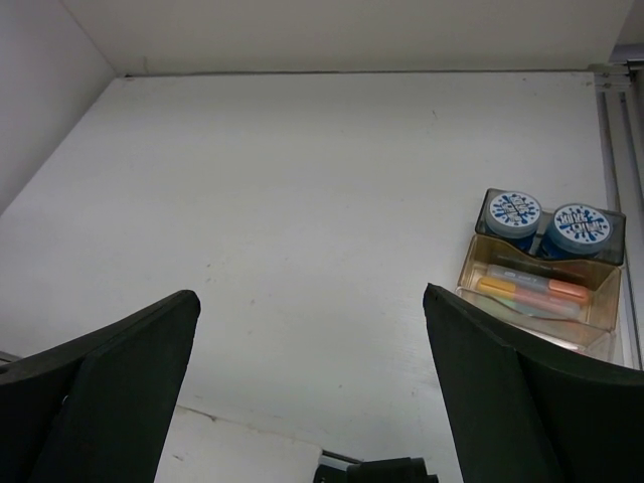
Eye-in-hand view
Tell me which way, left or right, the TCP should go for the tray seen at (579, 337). right
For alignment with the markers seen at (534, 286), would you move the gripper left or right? right
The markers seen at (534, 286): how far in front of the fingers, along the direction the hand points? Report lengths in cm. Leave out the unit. 19.3
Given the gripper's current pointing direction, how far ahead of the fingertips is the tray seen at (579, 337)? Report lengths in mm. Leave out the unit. 130
